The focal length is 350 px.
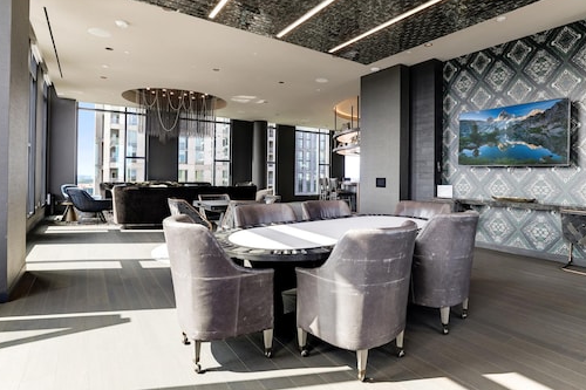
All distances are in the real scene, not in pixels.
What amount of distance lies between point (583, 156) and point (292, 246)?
481cm

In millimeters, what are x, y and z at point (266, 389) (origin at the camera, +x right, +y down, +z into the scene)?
(-144, 1130, 2095)

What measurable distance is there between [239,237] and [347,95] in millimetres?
7532

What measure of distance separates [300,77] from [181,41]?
2816 mm

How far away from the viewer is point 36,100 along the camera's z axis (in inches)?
294

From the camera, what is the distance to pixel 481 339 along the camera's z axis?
8.74 ft

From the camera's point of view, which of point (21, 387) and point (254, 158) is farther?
point (254, 158)

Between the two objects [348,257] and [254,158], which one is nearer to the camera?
[348,257]

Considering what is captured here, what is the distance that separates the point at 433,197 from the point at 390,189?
0.83 metres

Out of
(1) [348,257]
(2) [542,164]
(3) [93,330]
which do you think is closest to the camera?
(1) [348,257]

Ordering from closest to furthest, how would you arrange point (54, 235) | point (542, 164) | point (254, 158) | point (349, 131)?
1. point (542, 164)
2. point (54, 235)
3. point (349, 131)
4. point (254, 158)

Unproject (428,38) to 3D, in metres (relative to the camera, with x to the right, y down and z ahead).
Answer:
(2.11, -2.44, 5.14)

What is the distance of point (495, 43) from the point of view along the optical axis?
219 inches

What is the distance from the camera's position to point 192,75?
7927mm

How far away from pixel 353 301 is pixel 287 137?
13926mm

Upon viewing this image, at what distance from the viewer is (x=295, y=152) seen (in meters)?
16.3

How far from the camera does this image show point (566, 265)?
186 inches

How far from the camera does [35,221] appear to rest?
830cm

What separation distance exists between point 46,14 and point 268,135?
1043cm

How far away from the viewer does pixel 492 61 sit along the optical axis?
5733mm

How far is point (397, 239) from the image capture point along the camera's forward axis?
6.83 ft

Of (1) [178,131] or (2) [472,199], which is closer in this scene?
(2) [472,199]

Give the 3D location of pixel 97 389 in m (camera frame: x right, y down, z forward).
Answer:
(-1.11, 1.11, 2.15)
